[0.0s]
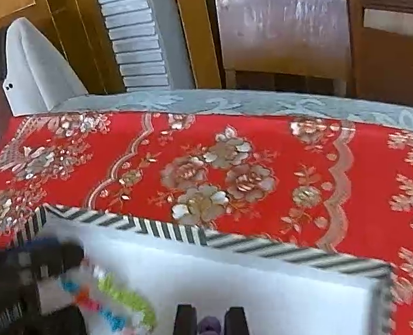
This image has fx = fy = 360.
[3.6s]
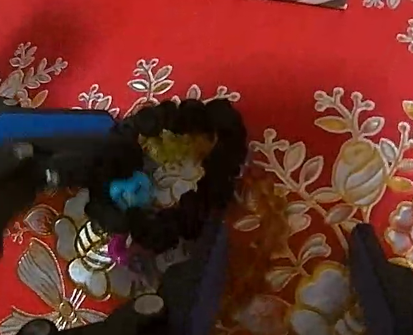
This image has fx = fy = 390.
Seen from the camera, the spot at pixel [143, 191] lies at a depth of fifteen centimetres.
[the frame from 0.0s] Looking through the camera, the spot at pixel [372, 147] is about thirty-eight centimetres away.
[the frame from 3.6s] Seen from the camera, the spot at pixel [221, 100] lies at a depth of fifteen centimetres.
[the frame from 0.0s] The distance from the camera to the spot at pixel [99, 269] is thirty centimetres.
